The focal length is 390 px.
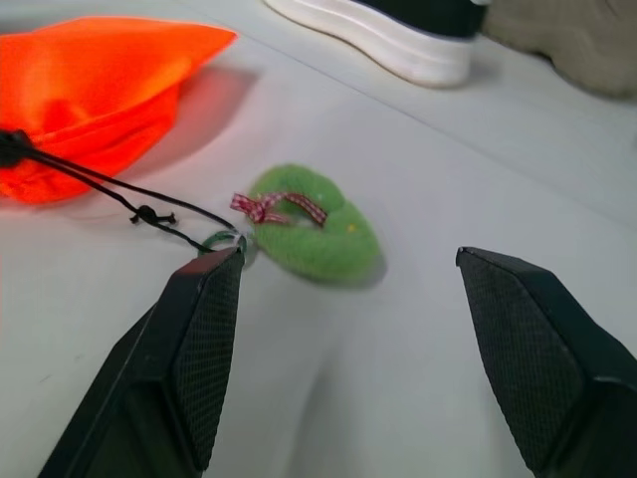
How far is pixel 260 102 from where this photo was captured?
271mm

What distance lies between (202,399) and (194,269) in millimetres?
25

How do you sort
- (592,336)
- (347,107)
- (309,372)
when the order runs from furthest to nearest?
(347,107)
(309,372)
(592,336)

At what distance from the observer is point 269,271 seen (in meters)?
0.17

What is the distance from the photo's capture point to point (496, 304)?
82 mm

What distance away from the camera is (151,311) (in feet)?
0.23

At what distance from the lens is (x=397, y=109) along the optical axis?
31.1cm

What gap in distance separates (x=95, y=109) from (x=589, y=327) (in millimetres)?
218

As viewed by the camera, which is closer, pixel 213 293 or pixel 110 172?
pixel 213 293

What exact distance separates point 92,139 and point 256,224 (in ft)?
0.28

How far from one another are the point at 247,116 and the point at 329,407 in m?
0.19

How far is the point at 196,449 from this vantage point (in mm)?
66

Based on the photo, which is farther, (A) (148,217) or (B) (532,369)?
(A) (148,217)

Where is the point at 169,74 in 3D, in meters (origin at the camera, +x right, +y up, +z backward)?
(-0.085, 0.097, -0.230)

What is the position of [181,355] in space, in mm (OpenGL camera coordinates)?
(-21, -18, -62)

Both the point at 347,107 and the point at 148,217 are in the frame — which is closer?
the point at 148,217

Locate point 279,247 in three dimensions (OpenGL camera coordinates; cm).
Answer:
(-1.6, -0.4, -17.6)

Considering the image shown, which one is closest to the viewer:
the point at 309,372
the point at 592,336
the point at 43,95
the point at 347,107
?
the point at 592,336

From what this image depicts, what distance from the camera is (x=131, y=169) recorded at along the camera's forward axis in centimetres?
19.7

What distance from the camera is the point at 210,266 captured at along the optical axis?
8.0 cm

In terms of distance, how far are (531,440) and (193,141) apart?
0.689 ft

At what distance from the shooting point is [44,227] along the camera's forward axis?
162mm

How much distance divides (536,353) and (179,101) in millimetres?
246
